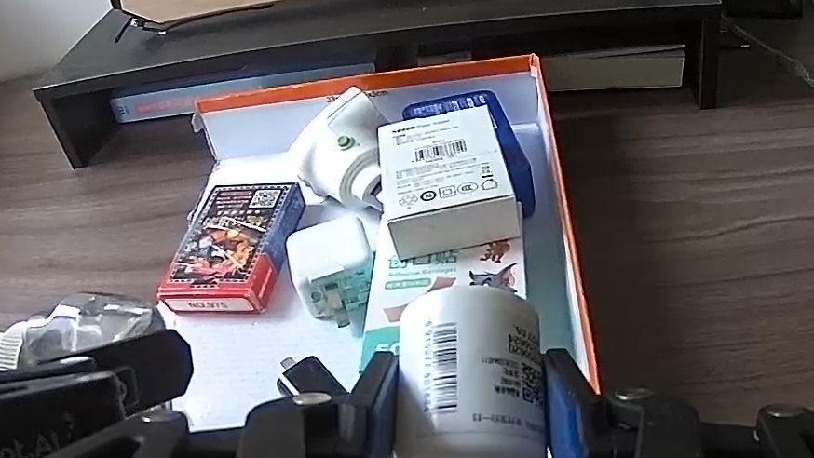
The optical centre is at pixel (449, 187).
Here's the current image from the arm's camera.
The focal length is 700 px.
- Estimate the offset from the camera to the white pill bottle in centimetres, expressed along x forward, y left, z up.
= (11.7, -0.1, -4.0)
